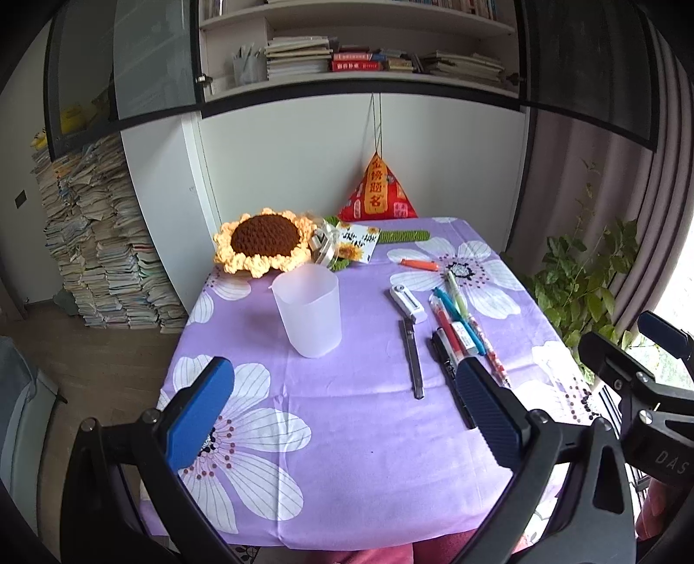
distance from the translucent plastic cup @ 309,315 to the white correction tape @ 407,298 is roughly 17 centimeters
The sunflower card @ 358,239 sits 50 centimeters from the camera.
From the look of it, the green strip @ 404,235 is 53 centimeters from the camera.
Seen from the camera, the purple flowered tablecloth @ 347,438 lies at a depth of 24 centimeters.
As for the white correction tape @ 407,298 and the spot at pixel 294,361, the farther away is the white correction tape @ 407,298.
From the camera's viewpoint, the closer of the translucent plastic cup @ 309,315 and the crochet sunflower @ 265,241 is the translucent plastic cup.
The orange pen @ 419,263 appears at a camera distance of 46 centimeters.
